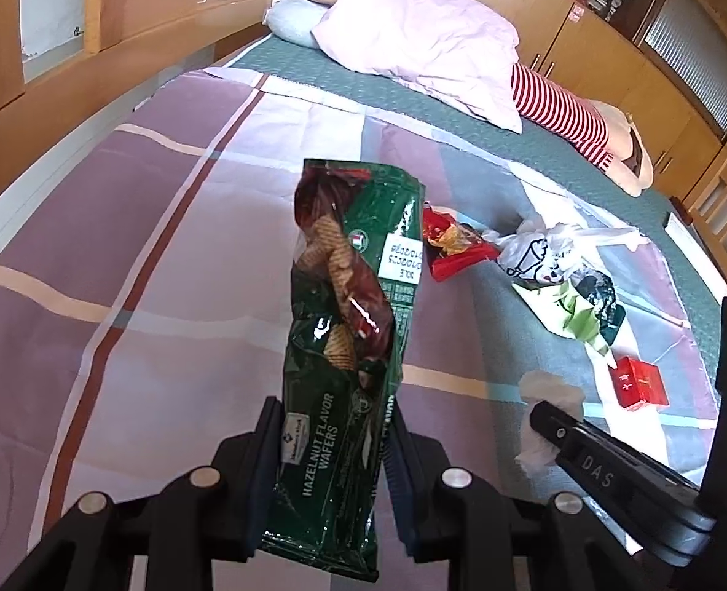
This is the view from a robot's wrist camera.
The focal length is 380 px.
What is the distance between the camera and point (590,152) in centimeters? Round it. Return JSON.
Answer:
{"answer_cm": 92}
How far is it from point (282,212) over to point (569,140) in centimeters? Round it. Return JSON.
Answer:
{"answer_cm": 101}
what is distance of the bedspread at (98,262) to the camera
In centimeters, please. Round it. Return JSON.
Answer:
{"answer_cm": 22}
